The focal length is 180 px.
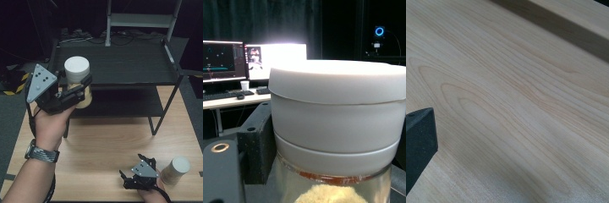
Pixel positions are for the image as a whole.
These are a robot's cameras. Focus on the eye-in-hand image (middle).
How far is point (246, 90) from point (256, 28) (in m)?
0.795

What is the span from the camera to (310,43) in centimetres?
233.6

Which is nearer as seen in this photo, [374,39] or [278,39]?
[374,39]

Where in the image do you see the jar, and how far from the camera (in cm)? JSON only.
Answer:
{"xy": [339, 122], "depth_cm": 5.7}

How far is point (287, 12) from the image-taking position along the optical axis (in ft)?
7.161

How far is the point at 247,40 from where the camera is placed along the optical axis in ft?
7.002

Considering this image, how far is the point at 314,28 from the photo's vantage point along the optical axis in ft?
7.582

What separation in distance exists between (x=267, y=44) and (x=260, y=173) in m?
2.084

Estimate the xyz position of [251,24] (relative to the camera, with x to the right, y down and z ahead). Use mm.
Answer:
(-604, -879, 2138)

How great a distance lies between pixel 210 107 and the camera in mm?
1420

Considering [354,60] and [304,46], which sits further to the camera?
[304,46]

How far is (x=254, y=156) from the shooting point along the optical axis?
7.3cm

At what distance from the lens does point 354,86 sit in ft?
0.177

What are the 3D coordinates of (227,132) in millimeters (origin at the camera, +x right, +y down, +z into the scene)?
(-794, 322, 1950)

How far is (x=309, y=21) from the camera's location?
227.5cm

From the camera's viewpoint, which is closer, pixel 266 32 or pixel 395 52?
pixel 395 52

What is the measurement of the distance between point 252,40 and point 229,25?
0.277 metres

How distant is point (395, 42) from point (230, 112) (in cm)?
167.7
